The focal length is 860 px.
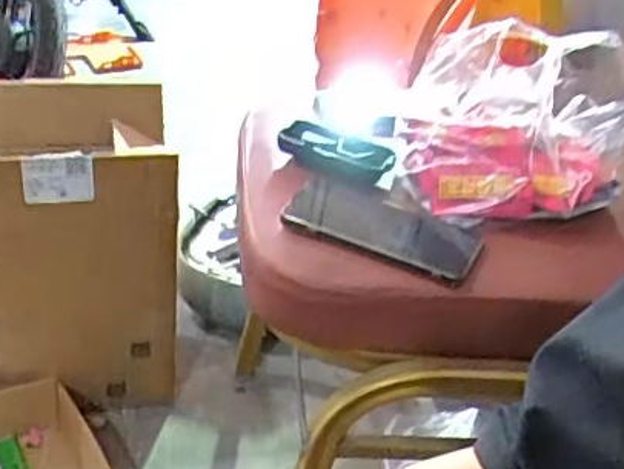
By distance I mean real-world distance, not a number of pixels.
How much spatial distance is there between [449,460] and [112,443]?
82.8cm

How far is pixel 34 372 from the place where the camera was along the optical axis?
112.8 cm

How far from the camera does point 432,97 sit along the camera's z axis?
2.807ft

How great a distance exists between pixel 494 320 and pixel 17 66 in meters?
1.665

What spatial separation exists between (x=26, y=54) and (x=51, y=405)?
113.5 centimetres

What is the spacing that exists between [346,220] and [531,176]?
16.5 cm

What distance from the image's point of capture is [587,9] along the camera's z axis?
1576 mm

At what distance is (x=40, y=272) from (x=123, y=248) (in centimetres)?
10.6

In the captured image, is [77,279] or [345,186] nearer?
[345,186]

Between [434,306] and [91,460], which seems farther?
[91,460]

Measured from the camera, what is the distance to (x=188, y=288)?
1349 millimetres

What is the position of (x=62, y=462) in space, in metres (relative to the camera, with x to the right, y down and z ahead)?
(-0.330, 0.300, 1.117)

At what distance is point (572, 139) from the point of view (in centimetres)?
78.9

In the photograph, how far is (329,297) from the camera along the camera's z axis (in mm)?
697

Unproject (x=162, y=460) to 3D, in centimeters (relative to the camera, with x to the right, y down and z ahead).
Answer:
(-20.7, 31.3, 117.5)

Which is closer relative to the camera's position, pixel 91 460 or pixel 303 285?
pixel 303 285

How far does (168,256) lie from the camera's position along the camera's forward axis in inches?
43.26

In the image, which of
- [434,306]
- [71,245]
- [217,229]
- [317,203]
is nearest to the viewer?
[434,306]

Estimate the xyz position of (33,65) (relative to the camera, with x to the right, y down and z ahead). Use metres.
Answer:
(-0.666, -0.403, 2.052)

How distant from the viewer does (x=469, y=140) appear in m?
0.793

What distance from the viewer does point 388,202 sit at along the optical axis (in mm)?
793

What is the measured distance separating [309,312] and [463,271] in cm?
13.1

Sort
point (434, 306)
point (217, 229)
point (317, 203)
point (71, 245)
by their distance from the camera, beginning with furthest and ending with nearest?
1. point (217, 229)
2. point (71, 245)
3. point (317, 203)
4. point (434, 306)
